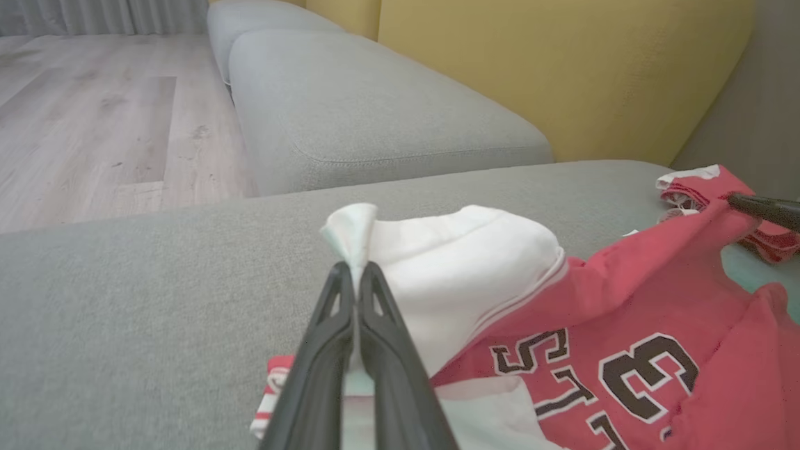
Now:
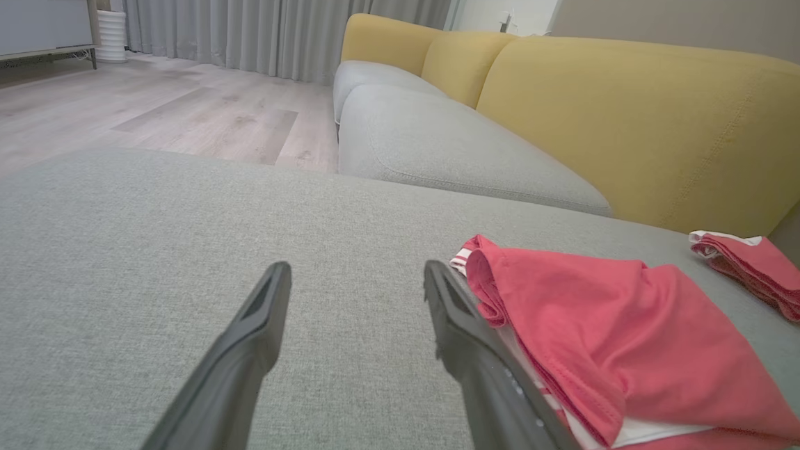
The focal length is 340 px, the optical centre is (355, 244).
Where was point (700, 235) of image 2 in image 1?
[668, 181]
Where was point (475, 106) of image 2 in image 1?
[376, 36]
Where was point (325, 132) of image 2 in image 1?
[216, 96]
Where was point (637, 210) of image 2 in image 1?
[573, 138]
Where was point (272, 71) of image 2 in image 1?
[129, 28]
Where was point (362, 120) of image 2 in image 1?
[260, 88]
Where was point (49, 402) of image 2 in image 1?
out of view
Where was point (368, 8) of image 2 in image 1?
out of view
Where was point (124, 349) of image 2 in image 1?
out of view
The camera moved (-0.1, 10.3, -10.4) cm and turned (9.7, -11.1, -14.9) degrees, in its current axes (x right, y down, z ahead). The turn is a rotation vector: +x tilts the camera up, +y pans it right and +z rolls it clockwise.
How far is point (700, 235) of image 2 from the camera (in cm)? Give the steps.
Same point in image 1: (668, 181)
Lens distortion: too large to triangulate
Depth by eye: about 41.3 cm
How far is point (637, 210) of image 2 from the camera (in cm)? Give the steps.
Same point in image 1: (573, 138)
Lens distortion: too large to triangulate
Depth by eye: about 70.9 cm
